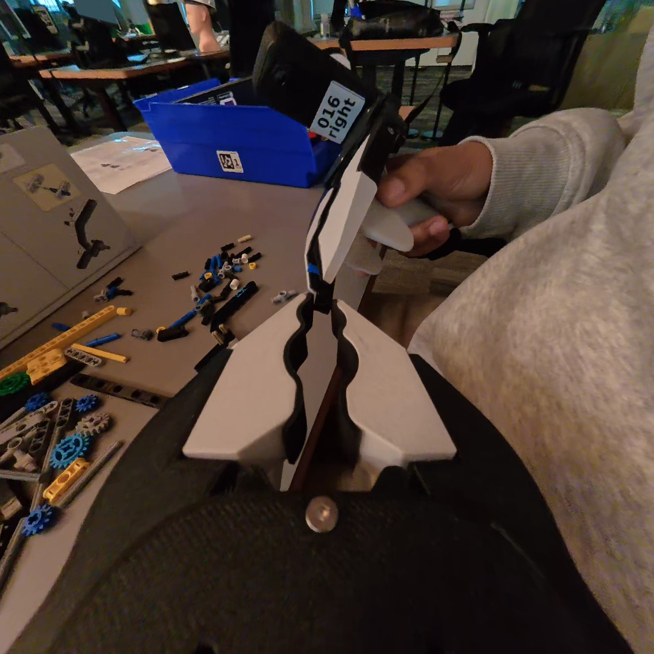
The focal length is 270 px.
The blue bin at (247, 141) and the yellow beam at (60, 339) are 34.2 centimetres apart.
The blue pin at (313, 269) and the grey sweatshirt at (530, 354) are 11.8 centimetres apart.
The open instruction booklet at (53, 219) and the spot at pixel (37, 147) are 6.2 centimetres apart.
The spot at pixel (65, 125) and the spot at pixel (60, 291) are 492.3 centimetres apart.
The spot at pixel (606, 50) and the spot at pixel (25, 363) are 480.0 centimetres apart.
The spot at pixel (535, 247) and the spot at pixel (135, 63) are 276.9 centimetres apart.
